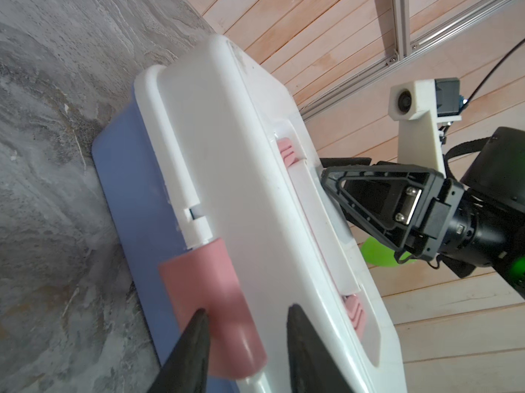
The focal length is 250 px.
Along the approach direction, how far is the unfastened pink latch near (215, 295) past the fingertips? The unfastened pink latch near (215, 295) is 2.0 cm ahead.
Is the unfastened pink latch near (215, 295) rightward of where the gripper currently is? Reply YES or NO. NO
